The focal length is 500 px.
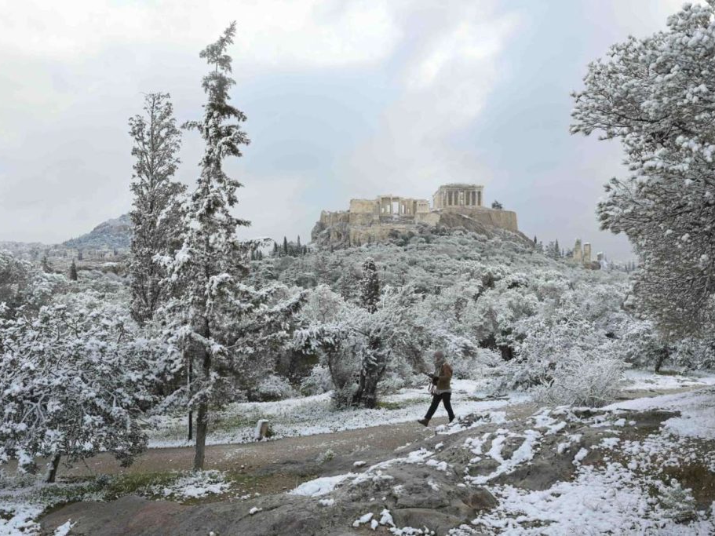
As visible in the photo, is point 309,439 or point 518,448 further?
point 309,439

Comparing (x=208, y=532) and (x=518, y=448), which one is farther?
(x=518, y=448)

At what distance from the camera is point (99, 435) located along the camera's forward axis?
453 inches

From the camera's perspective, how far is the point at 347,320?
23.4 meters

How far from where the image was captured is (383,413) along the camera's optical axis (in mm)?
20622

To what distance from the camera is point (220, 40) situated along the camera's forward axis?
14.4m

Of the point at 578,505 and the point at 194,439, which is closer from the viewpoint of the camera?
the point at 578,505

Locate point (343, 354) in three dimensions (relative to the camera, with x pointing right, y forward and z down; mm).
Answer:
(-642, 23112, 3968)

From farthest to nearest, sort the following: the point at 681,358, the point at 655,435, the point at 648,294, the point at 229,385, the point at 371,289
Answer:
1. the point at 371,289
2. the point at 681,358
3. the point at 229,385
4. the point at 648,294
5. the point at 655,435

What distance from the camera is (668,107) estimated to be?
696 centimetres

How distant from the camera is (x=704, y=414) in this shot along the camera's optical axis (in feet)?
30.5

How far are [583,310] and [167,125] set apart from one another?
1332 inches

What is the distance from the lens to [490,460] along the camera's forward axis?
8888 mm

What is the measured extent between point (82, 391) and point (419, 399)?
16.5 meters

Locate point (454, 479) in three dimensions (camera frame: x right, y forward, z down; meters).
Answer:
(1.60, 8.23, 3.48)

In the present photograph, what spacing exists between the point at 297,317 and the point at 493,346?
31877 millimetres

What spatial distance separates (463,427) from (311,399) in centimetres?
1545

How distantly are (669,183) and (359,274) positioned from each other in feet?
185

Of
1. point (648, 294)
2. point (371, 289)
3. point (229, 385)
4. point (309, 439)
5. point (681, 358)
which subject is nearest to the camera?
point (648, 294)

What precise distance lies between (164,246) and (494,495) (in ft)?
68.4

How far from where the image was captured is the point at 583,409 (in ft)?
34.3

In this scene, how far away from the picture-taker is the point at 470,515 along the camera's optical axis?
23.0 ft

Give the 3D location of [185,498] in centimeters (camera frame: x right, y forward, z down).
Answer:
(-360, 1063, 485)
